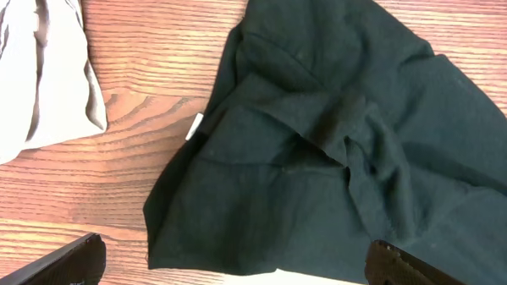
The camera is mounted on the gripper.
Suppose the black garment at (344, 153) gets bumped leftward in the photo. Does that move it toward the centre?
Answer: Yes.
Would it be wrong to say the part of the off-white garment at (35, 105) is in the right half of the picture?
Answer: Yes.
